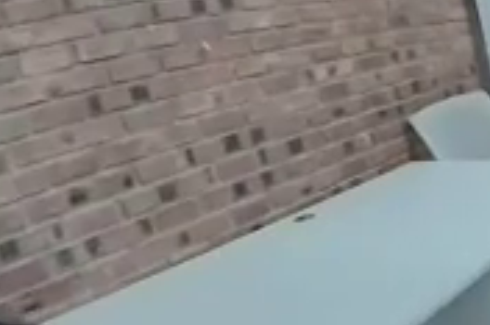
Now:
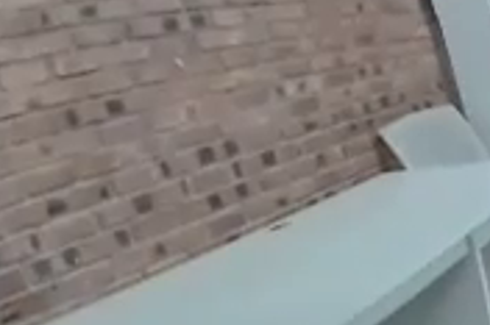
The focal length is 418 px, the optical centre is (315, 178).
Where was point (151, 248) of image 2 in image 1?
[175, 237]
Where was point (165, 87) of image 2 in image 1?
[192, 72]
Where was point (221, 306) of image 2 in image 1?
[246, 311]
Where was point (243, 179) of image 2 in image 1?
[269, 166]
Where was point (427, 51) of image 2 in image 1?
[462, 34]
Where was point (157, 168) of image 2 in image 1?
[182, 155]
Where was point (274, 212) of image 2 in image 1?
[298, 201]
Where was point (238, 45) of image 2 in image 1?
[267, 28]
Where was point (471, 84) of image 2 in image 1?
out of view
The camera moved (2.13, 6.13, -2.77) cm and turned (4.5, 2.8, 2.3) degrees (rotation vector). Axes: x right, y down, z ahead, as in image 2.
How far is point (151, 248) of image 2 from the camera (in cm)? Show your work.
In image 1: (175, 237)
Lens distortion: too large to triangulate
Depth ~ 95.8 cm
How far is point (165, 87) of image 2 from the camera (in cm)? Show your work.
In image 1: (192, 72)
Lens distortion: too large to triangulate
Depth ~ 101.2 cm
